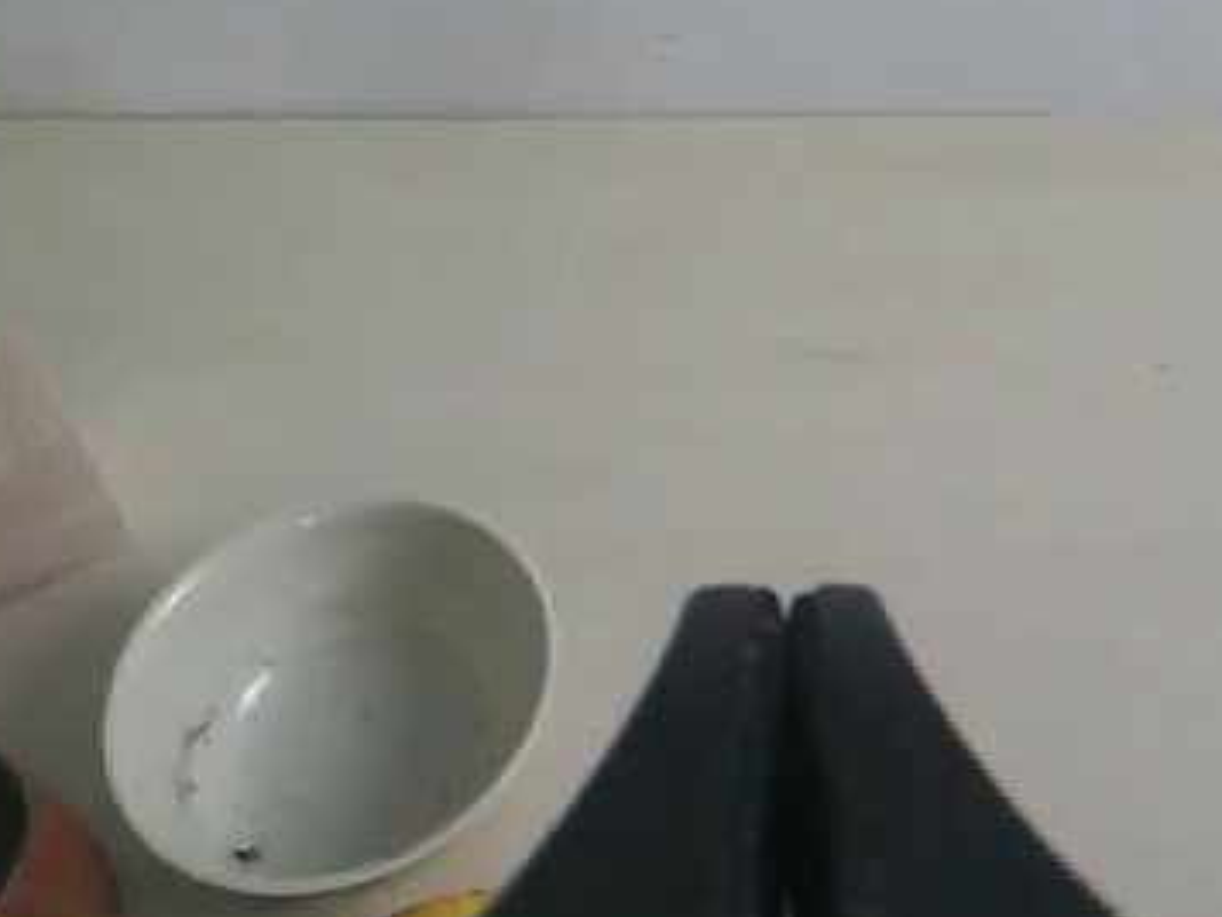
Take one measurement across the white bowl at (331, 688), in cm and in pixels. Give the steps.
Real size: about 10.9 cm
Opposite edges: (223, 548), (437, 843)
Size in the image = sqrt((437 - 223)^2 + (843 - 548)^2) = 364 px
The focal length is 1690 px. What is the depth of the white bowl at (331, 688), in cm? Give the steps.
Distance from the camera = focal length * real size / size in the image = 1690 * 10.9 / 364 = 50.6 cm
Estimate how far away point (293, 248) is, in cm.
68.6
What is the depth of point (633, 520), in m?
0.580
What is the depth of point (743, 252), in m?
0.672
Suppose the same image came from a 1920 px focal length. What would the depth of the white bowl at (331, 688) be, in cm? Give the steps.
Distance from the camera = focal length * real size / size in the image = 1920 * 10.9 / 364 = 57.5 cm
